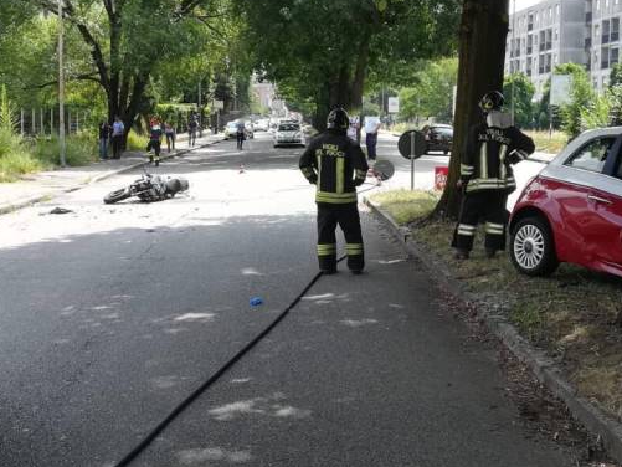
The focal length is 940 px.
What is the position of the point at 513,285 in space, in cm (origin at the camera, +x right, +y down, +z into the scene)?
(194, 49, 899)

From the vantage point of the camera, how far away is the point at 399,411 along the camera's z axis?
18.3ft

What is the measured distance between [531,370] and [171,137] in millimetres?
42613

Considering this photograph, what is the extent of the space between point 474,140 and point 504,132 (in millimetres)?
345

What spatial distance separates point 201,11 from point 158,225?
92.7 feet

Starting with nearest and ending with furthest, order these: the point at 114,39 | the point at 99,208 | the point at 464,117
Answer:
the point at 464,117 → the point at 99,208 → the point at 114,39

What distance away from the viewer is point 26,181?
24.4 metres

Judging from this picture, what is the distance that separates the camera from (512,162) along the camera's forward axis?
10453 mm

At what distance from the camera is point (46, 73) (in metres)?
42.3

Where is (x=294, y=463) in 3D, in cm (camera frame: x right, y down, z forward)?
(-8, 113, 467)

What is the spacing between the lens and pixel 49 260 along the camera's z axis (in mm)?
11568

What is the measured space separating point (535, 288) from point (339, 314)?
1.85m

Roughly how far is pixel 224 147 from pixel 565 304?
4925 cm

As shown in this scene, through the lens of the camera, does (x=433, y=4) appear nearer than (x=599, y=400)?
No

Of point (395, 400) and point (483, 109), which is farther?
point (483, 109)

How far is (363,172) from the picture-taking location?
34.8ft

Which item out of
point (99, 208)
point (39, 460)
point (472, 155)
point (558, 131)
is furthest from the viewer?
point (558, 131)

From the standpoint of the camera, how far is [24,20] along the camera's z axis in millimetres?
38825

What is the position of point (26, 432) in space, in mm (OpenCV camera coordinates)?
(-1528, 1067, 5090)

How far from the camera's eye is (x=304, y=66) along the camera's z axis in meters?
42.9

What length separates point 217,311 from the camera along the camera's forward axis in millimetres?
8495

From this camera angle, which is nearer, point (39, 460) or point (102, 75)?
point (39, 460)

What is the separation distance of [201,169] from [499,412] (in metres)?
26.9
